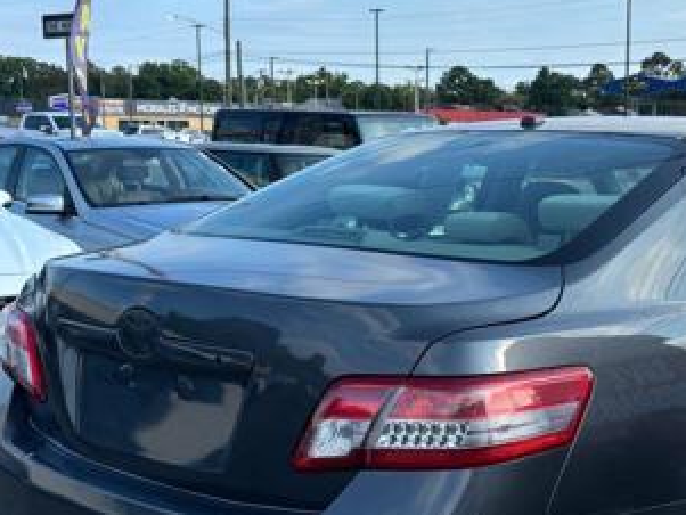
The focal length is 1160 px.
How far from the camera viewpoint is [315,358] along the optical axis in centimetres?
234

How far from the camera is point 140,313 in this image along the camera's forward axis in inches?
105

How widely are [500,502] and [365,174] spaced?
63.7 inches

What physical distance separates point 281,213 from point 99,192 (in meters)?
5.91

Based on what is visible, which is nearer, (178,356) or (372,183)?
(178,356)

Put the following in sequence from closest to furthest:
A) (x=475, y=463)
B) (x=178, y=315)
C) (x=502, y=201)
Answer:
(x=475, y=463) → (x=178, y=315) → (x=502, y=201)

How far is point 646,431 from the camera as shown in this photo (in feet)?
7.90

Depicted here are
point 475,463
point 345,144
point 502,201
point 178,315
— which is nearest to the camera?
point 475,463

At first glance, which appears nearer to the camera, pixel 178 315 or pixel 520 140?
pixel 178 315

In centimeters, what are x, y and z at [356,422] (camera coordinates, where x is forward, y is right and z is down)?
(228, 3, 33)

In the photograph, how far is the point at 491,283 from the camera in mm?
2504

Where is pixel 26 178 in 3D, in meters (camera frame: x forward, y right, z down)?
(9.85, -2.59, -0.64)

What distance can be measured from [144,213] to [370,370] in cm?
668

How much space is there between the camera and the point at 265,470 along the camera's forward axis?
2396 millimetres

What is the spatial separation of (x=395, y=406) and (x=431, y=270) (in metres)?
0.50

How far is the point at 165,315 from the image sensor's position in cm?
261

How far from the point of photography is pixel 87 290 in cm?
286

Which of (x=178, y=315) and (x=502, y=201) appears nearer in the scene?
(x=178, y=315)

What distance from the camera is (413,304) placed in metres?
2.38

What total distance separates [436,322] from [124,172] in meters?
7.36

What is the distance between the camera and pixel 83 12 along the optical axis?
2033 cm

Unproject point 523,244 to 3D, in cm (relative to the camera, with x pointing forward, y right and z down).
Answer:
(283, 44, -3)

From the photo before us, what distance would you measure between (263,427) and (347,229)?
0.90 meters
